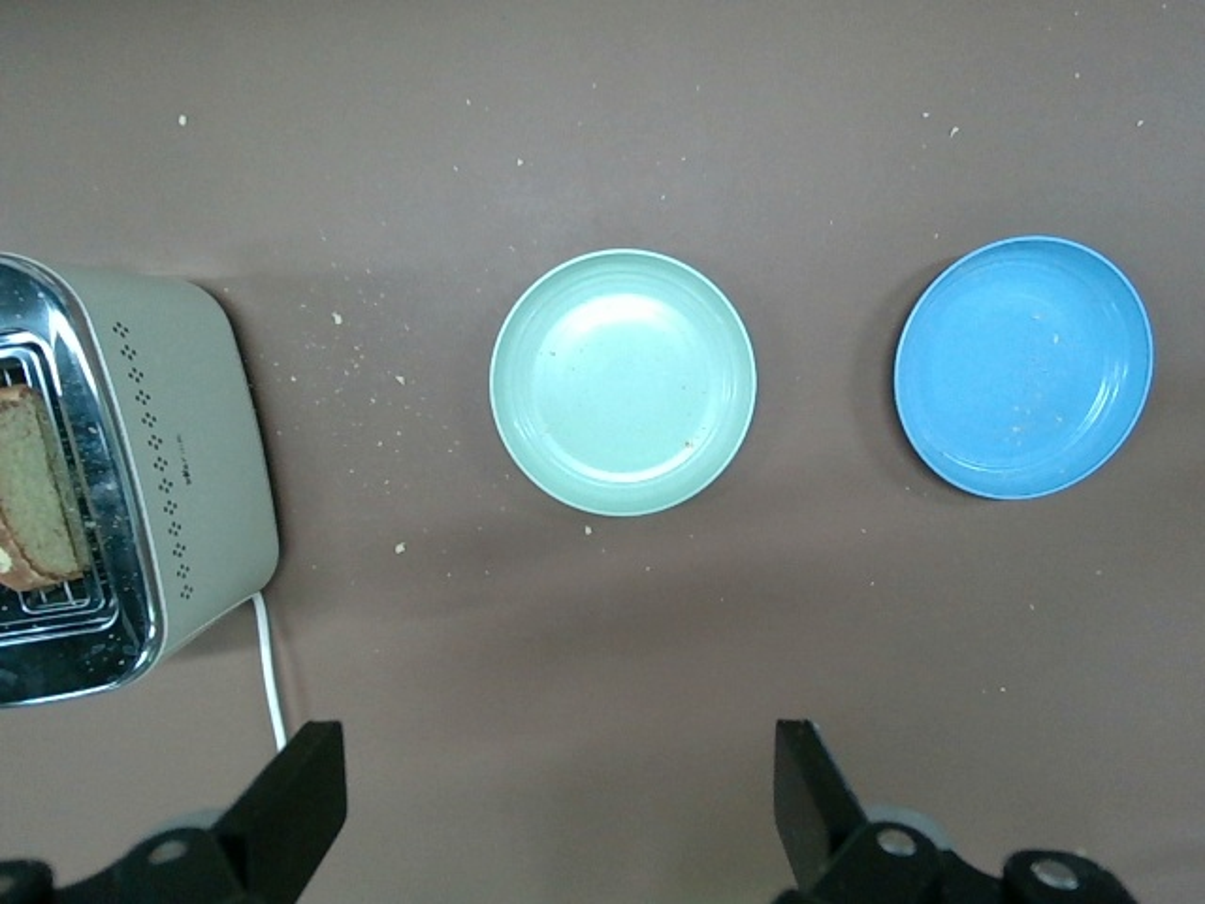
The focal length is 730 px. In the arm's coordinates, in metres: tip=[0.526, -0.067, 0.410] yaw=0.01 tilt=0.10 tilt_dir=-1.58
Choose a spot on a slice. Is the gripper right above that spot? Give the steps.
Slice: at (40, 556)
Where the gripper would land: (596, 440)
Error right in the image ≈ -0.282 m
Error up in the image ≈ -0.022 m
Image right, in the arm's axes = (cos(yaw), sin(yaw)) = (cos(0.01), sin(0.01)) = (1.000, 0.010)
Image up, in the arm's axes = (-sin(yaw), cos(yaw)) = (-0.010, 1.000)
Move = error right × image right + error up × image up = -0.282 × (1.000, 0.010) + (-0.022) × (-0.010, 1.000) = (-0.282, -0.025) m
Target = tip + move = (0.526, -0.067) + (-0.282, -0.025) = (0.244, -0.092) m
Length of the move = √((-0.282)² + (-0.025)²) = 0.283 m
Lined up (within 0.02 m)? 0.283 ≥ 0.02, so no
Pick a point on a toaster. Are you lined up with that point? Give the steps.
Toaster: at (132, 362)
Where the gripper would land: (596, 440)
Error right in the image ≈ -0.260 m
Error up in the image ≈ 0.073 m
Image right, in the arm's axes = (cos(yaw), sin(yaw)) = (cos(0.01), sin(0.01)) = (1.000, 0.010)
Image up, in the arm's axes = (-sin(yaw), cos(yaw)) = (-0.010, 1.000)
Move = error right × image right + error up × image up = -0.260 × (1.000, 0.010) + 0.073 × (-0.010, 1.000) = (-0.261, 0.070) m
Target = tip + move = (0.526, -0.067) + (-0.261, 0.070) = (0.265, 0.003) m
Length of the move = √((-0.261)² + 0.070²) = 0.270 m
Lined up (within 0.02 m)? 0.270 ≥ 0.02, so no
